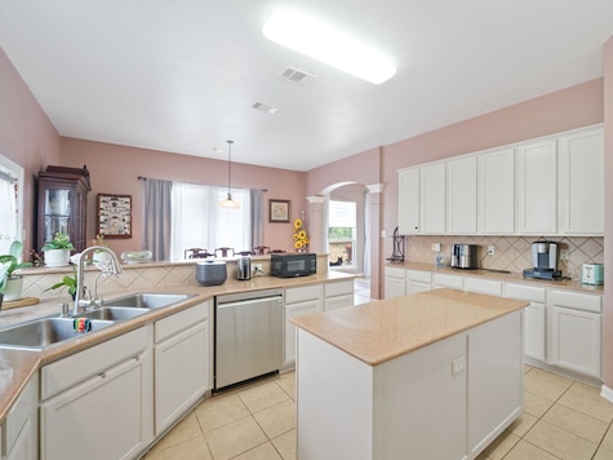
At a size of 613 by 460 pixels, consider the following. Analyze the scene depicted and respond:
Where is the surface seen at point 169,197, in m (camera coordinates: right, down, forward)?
(-2.44, -0.61, 5.78)

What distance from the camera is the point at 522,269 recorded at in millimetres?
3026

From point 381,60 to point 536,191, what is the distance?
204cm

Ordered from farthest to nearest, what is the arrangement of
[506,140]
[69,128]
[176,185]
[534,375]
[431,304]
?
[176,185] > [69,128] > [506,140] > [534,375] > [431,304]

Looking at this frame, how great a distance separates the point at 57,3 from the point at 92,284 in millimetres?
1902

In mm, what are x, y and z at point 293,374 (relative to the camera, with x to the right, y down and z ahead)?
(-92, 1390, 2868)

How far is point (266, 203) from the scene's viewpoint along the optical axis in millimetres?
6678

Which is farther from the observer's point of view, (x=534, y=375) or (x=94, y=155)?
(x=94, y=155)

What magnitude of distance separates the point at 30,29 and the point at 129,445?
113 inches

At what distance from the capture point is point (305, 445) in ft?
4.97

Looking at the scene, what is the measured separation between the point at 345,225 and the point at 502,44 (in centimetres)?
583

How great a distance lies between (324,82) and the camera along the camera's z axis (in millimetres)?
2808

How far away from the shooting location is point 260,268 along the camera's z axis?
327 centimetres

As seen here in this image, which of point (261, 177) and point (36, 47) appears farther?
point (261, 177)

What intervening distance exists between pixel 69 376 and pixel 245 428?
45.8 inches

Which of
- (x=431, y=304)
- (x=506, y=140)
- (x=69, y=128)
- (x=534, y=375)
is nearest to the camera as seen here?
(x=431, y=304)

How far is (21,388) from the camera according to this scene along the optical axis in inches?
44.1

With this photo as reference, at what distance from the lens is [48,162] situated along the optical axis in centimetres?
434

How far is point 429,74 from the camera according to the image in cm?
254

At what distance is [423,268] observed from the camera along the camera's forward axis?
3745 mm

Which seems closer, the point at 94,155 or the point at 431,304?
the point at 431,304

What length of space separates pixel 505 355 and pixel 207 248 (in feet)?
18.1

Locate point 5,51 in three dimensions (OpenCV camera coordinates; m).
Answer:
(-2.38, -1.45, 2.73)
